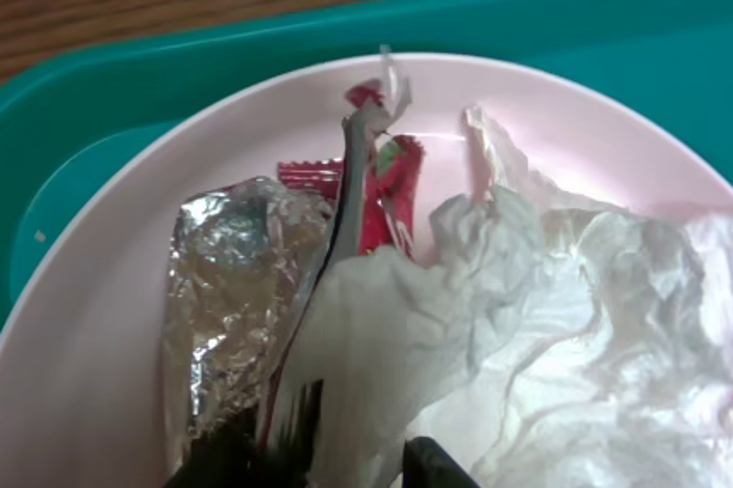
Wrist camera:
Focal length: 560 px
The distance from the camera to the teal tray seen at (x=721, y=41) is 15.4cm.
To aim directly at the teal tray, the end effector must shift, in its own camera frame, up.
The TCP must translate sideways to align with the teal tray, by 11.1cm to the right.
